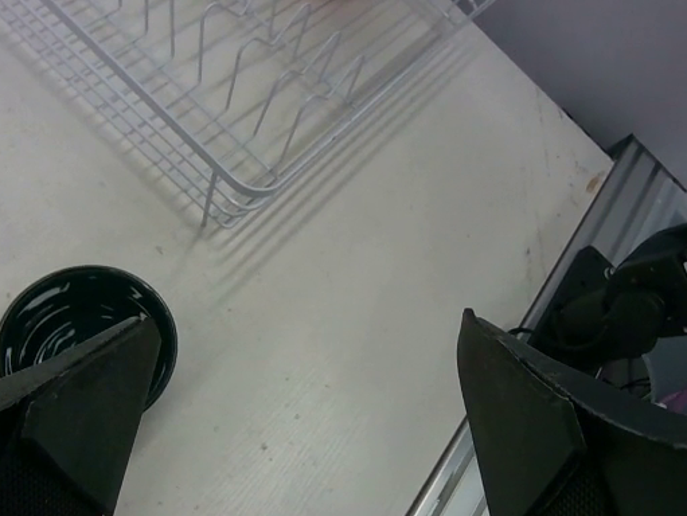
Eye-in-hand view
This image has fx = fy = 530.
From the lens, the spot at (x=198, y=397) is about thirty-six centimetres away.
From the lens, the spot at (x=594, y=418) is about eight centimetres away.
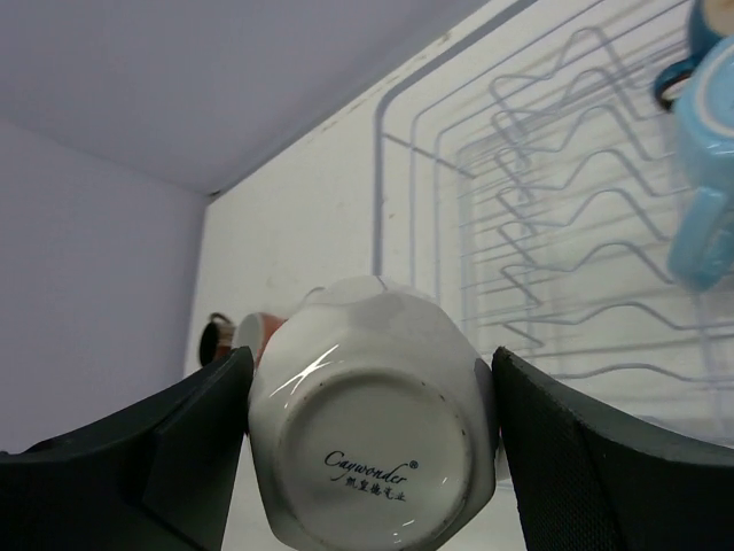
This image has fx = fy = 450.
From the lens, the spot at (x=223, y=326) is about sixty-one centimetres away.
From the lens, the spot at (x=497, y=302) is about forty centimetres away.
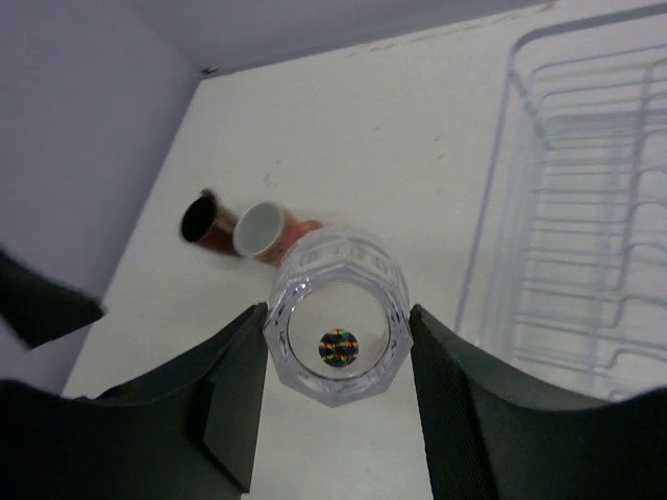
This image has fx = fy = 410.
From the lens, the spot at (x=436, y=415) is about eleven centimetres away.
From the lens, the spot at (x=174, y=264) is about sixty-five centimetres away.
